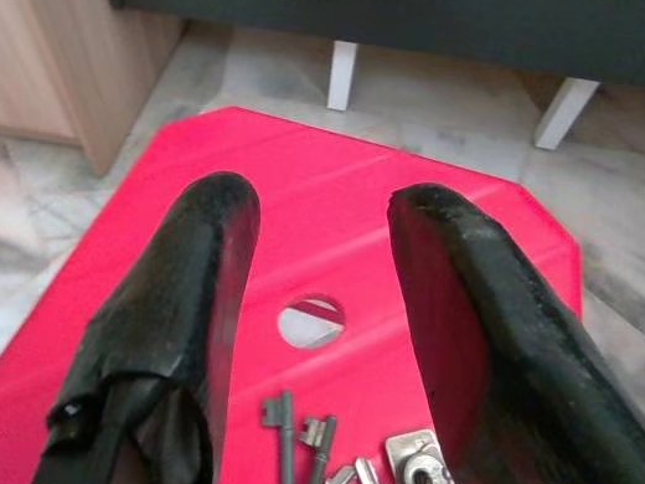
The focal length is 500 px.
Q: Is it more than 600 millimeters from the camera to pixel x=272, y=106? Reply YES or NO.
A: YES
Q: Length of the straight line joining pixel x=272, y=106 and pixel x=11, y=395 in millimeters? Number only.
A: 837
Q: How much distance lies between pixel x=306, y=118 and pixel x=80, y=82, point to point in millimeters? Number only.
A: 413
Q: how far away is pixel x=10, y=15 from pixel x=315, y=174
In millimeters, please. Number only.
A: 538
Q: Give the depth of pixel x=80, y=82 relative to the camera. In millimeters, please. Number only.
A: 713
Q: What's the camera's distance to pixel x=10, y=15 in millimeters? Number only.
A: 593
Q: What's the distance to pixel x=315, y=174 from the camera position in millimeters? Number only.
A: 300
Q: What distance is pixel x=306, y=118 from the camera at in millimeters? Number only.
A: 967
